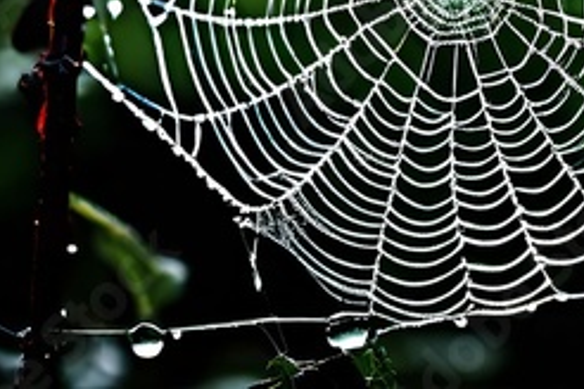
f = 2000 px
Q: Tell me the distance between the camera and the small green leaf located at [134, 259]. No need to be exact.
A: 34 centimetres
Q: From the camera, how far is the spot at pixel [307, 39]? No need to be exact.
A: 50 centimetres
Q: Quick check: how far is the small green leaf located at [134, 259] from the spot at pixel [110, 174]? No need to be exact.
A: 13 centimetres
Q: Could you estimate how far the spot at pixel [364, 86] is from the camera? No need to be exact.
A: 51 centimetres
Q: If you stretched a string from the spot at pixel [307, 39] straight to the spot at pixel [195, 240], how long would it be? No need to be exact.
A: 7 centimetres
Q: Distance from camera to the spot at pixel [195, 240]: does it exceed 28 centimetres?
A: Yep
